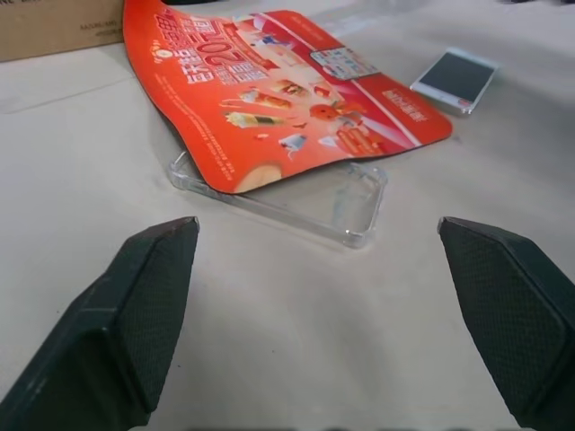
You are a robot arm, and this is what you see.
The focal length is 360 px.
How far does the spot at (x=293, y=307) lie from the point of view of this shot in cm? 15.6 cm
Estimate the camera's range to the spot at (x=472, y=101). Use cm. 29.7 cm
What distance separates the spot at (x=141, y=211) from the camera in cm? 18.2 cm
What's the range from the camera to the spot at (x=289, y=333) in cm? 14.7 cm
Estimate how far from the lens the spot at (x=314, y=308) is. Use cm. 15.7 cm
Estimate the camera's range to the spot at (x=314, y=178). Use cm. 21.3 cm
